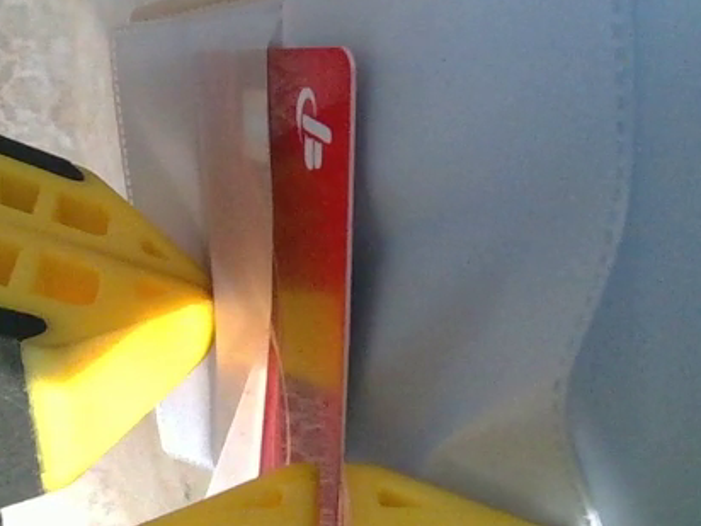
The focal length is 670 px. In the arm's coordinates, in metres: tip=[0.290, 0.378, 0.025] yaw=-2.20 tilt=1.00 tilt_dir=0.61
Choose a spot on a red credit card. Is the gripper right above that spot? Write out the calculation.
Red credit card: at (313, 82)
Spot straight below the gripper: (365, 485)
Offset right in the picture ~ -0.003 m
Offset up in the picture ~ 0.056 m
Picture right, in the arm's axes = (cos(yaw), sin(yaw)) = (cos(-2.20), sin(-2.20)) = (-0.589, -0.808)
Picture up, in the arm's axes = (-sin(yaw), cos(yaw)) = (0.808, -0.589)
Move = offset right * picture right + offset up * picture up = -0.003 * (-0.589, -0.808) + 0.056 * (0.808, -0.589) = (0.047, -0.031) m
Target = tip + move = (0.290, 0.378) + (0.047, -0.031) = (0.337, 0.347) m
Length of the move = sqrt(0.047**2 + (-0.031)**2) = 0.056 m
Lined up (within 0.02 m)? 0.056 >= 0.02, so no
